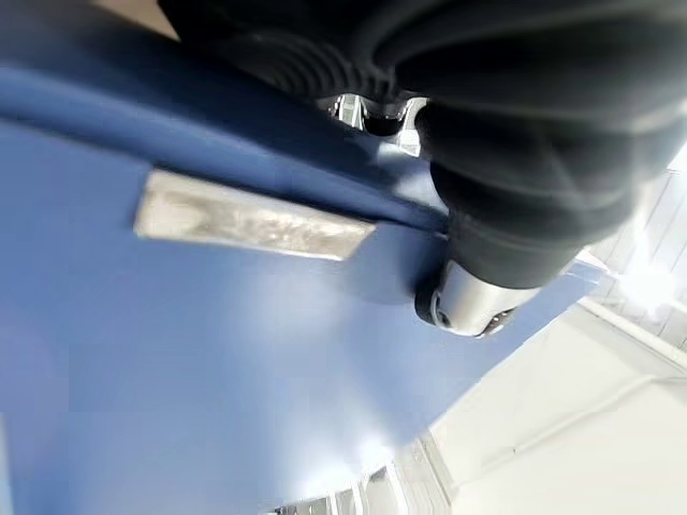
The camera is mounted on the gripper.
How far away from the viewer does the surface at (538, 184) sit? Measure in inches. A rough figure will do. 2 in
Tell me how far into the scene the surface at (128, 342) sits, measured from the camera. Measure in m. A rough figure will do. 0.09 m
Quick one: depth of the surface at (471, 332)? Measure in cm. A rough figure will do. 10 cm
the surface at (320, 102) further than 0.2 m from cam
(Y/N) N
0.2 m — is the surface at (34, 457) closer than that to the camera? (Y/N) Y
